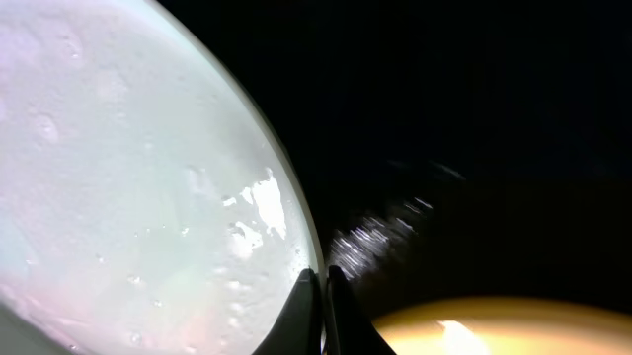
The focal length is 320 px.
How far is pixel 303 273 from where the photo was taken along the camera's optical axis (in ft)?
0.287

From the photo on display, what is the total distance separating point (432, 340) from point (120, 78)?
0.508 feet

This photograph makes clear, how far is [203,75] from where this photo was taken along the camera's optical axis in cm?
10.2

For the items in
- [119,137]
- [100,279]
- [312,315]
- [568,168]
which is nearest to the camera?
[312,315]

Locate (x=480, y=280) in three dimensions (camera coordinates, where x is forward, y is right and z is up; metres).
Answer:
(0.117, 0.061, -0.038)

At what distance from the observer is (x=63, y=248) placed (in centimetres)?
14.0

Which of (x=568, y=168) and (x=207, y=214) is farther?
(x=207, y=214)

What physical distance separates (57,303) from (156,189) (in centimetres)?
9.3

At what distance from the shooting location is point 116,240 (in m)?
0.133

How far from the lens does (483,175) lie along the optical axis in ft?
0.324

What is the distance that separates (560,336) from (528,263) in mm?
39

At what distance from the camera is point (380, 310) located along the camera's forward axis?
13.1cm

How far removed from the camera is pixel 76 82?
0.112 meters

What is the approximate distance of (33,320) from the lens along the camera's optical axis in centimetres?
15.5

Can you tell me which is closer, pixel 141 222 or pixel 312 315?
pixel 312 315

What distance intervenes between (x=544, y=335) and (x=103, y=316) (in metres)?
0.190

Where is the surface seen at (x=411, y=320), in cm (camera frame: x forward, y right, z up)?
(13.1, 4.0, -6.0)

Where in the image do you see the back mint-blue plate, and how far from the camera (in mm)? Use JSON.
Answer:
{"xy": [129, 177], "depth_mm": 119}
